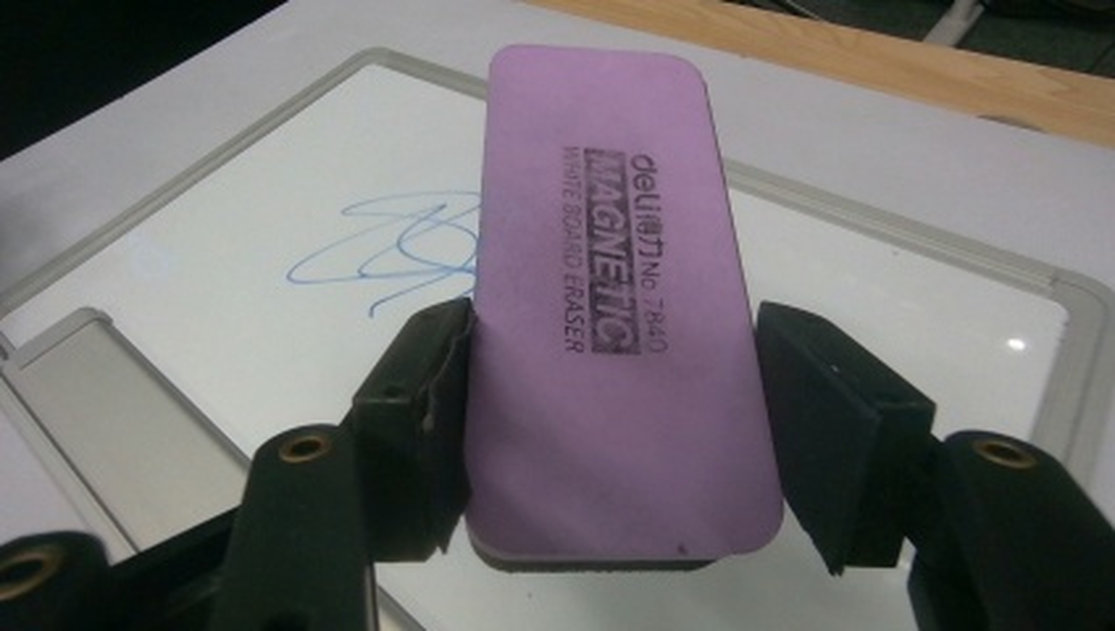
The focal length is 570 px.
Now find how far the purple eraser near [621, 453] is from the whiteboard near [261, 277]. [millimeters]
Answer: Just about 264 millimeters.
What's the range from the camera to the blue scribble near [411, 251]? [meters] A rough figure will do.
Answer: Depth: 0.29 meters.
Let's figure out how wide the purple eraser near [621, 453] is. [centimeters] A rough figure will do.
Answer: My estimate is 5 centimeters.
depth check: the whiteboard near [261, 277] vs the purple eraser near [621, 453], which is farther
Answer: The whiteboard is the more distant one.
